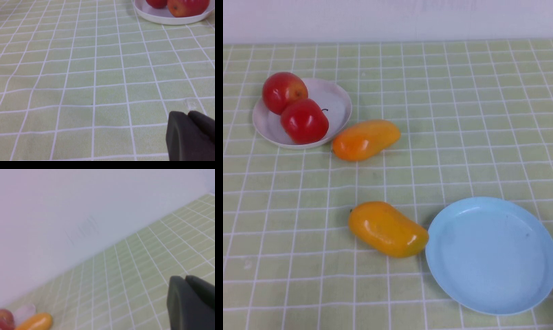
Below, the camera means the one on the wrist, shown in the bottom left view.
estimated depth of the wall seen at 67,209: 67.0 centimeters.
the point at 115,220–the wall seen at 67,209 distance: 16.6 centimeters.
the point at 106,307 vs the point at 115,220 closest: The point at 106,307.
spatial distance the point at 98,256 to the point at 203,196: 42.3 centimeters.
distance camera to the point at 10,206: 64.2 centimeters.
camera depth of the point at 19,293: 79.3 centimeters.
the point at 98,256 depth: 74.4 centimeters.
